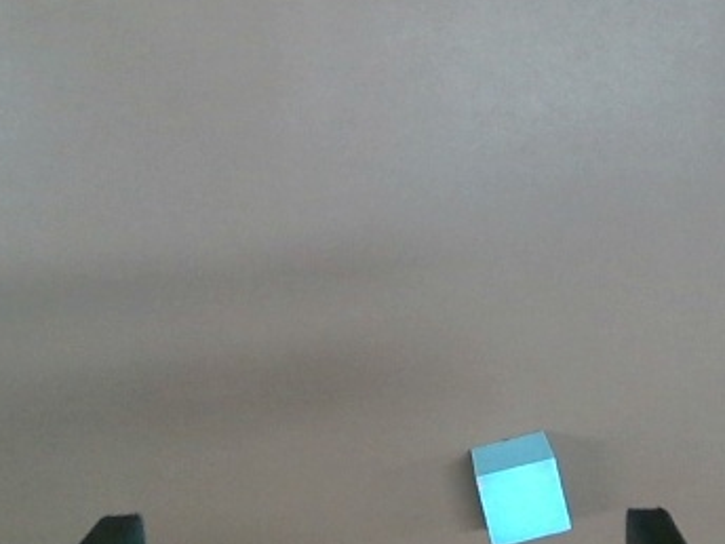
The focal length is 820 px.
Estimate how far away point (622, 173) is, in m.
0.647
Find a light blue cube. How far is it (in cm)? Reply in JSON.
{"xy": [519, 486], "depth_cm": 62.0}
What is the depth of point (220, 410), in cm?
66.1
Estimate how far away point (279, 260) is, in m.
0.648
